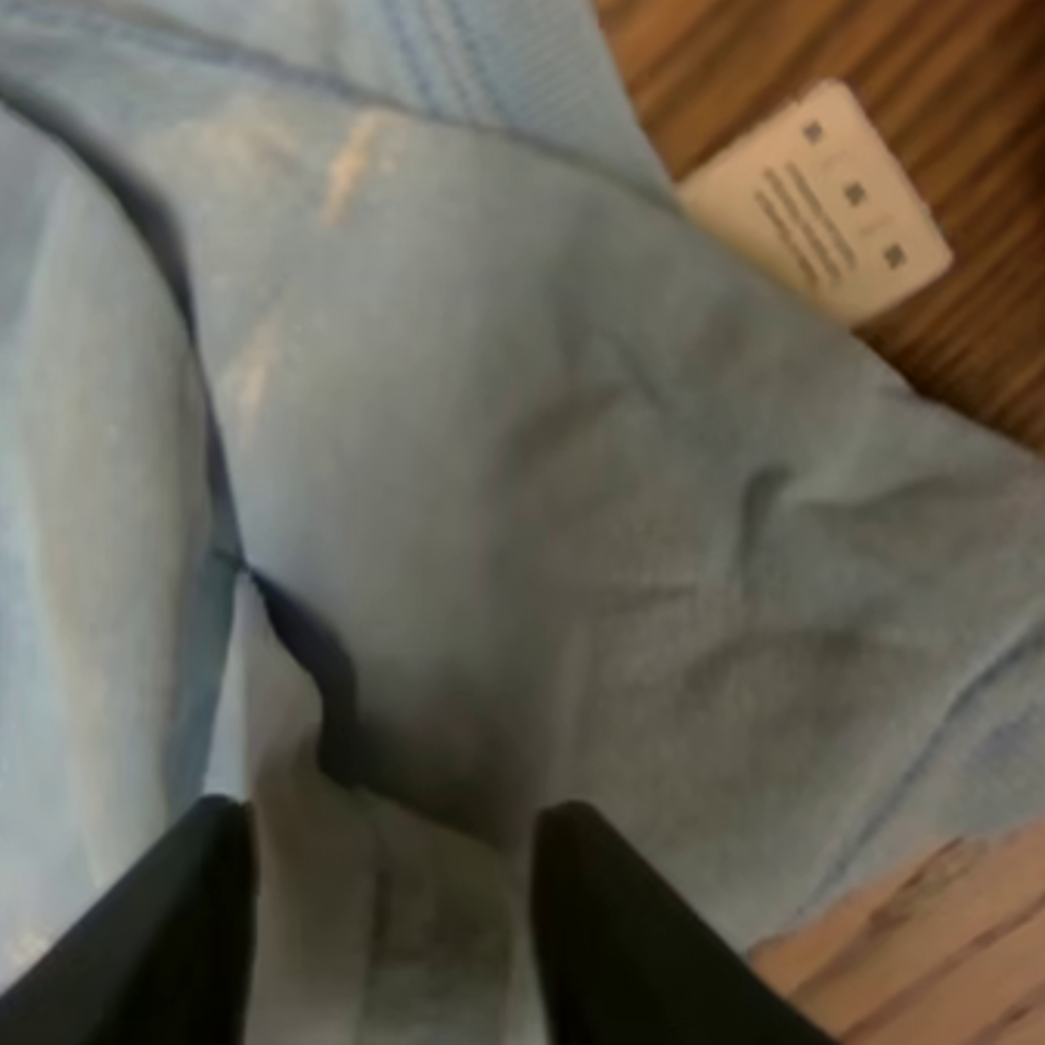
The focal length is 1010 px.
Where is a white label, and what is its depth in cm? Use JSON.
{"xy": [804, 193], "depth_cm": 11.9}
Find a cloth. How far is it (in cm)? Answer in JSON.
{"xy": [122, 413], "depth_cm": 12.0}
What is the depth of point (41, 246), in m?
0.122
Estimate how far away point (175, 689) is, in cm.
12.5
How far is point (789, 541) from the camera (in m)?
0.118
